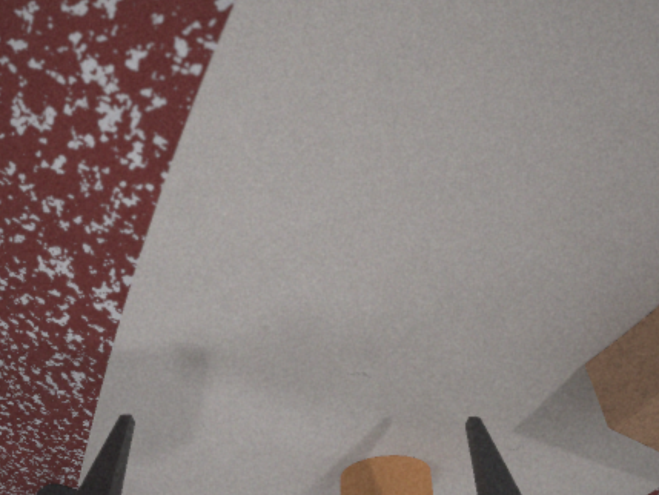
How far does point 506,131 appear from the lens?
0.291 feet

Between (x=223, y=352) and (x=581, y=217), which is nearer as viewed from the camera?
(x=581, y=217)

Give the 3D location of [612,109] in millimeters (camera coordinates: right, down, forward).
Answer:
(54, -26, 85)

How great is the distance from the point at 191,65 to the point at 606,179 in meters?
0.08

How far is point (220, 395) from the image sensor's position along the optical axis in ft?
0.46

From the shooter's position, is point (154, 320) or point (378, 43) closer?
point (378, 43)

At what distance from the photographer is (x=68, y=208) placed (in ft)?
0.32

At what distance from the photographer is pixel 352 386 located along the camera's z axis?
13.6 cm

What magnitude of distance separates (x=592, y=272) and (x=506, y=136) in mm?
45

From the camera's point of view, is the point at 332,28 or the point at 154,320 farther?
the point at 154,320

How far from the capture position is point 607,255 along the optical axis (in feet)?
0.35

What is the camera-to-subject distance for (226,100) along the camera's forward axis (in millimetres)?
85

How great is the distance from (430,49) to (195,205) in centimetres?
5.3

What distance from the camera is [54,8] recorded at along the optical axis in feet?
0.24

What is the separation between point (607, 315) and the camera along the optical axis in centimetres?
12.0

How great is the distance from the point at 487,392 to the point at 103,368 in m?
0.11

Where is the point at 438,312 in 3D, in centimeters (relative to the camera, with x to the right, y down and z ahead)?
(2.6, 1.5, 11.8)
